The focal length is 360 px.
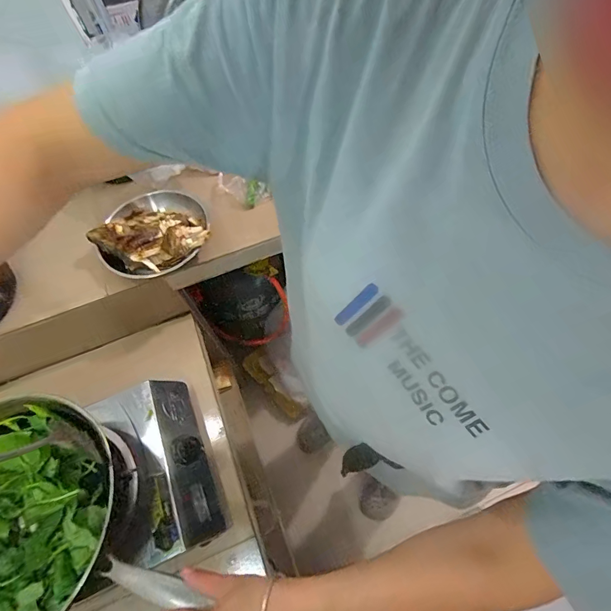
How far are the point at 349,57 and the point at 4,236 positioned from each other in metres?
0.276

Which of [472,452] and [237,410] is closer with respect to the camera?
[472,452]

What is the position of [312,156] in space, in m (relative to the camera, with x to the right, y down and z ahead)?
(0.004, -0.095, 0.231)

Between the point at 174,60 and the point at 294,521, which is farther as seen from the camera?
the point at 294,521

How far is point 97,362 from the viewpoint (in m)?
0.787

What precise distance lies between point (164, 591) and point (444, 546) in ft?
1.008

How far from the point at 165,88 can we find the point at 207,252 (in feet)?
1.690

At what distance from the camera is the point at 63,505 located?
49.5 centimetres

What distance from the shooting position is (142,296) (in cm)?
75.4

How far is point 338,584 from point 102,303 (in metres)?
0.633

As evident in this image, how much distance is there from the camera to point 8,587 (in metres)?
0.457

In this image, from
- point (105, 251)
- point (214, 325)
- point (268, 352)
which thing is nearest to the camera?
point (105, 251)

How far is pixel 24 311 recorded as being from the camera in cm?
72.2

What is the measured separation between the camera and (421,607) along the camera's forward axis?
32.3 centimetres

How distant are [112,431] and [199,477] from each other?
0.541 ft

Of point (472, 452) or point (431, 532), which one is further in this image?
point (431, 532)

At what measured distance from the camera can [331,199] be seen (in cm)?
23.9

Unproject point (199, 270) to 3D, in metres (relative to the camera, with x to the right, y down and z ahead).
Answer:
(-0.216, -0.071, 0.737)

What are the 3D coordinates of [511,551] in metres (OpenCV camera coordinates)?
(0.176, 0.210, 0.309)

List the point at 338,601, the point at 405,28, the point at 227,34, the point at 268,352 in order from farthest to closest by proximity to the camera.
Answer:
the point at 268,352 → the point at 338,601 → the point at 227,34 → the point at 405,28

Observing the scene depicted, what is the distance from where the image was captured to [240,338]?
43.92 inches

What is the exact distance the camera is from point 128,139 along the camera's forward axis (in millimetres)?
238

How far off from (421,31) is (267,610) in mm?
469
